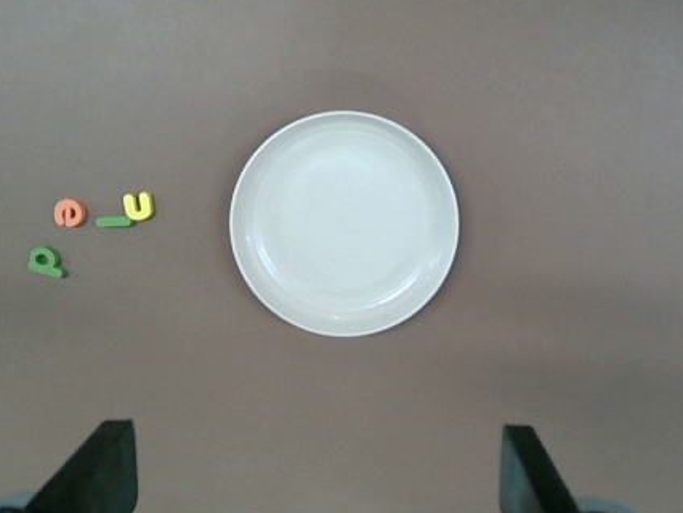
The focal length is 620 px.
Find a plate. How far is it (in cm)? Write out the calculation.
Location: (345, 218)
Opposite edges: (230, 223), (457, 223)
Span in pixels = 457 - 230 = 227 px
Physical span: about 19.9 cm
Depth = focal length * physical span / span in pixels = 620 * 19.9 / 227 = 54.4 cm
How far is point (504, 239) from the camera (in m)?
0.565
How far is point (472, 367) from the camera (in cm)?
58.2
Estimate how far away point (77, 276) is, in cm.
57.6
